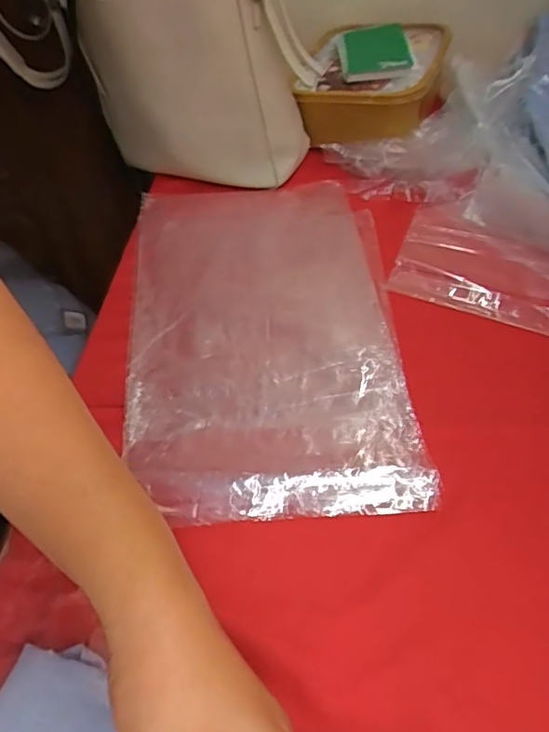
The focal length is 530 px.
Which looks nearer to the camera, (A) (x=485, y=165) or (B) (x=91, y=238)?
(A) (x=485, y=165)

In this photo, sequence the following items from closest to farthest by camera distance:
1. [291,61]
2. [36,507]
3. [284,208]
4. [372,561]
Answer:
1. [36,507]
2. [372,561]
3. [291,61]
4. [284,208]

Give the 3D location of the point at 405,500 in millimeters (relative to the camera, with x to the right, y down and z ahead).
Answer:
(93, 96, 380)

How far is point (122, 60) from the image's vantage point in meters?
0.54

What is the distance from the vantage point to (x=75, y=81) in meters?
0.67

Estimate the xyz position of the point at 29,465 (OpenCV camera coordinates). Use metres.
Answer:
(-0.121, 0.049, 0.263)

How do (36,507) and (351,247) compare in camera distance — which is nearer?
(36,507)

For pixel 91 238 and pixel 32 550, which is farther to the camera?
pixel 91 238

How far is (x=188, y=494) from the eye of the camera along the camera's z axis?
15.12 inches

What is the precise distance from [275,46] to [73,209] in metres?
0.54

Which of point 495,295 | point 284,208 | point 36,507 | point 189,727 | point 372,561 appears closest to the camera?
point 189,727

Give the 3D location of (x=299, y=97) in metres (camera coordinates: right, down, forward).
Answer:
(0.029, -0.311, 0.619)

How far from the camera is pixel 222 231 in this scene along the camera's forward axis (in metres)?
0.60

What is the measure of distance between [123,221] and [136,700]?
86.1 cm

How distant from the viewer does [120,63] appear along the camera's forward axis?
1.785ft

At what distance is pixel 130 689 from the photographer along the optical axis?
0.745 feet

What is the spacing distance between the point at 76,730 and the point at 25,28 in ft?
2.27

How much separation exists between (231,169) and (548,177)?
35.1cm

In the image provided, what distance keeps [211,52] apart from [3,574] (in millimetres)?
482

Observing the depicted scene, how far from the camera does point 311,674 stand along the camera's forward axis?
33.3cm

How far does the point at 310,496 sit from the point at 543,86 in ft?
1.92

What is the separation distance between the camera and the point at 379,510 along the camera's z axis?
0.38m

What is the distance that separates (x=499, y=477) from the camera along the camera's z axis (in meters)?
0.41
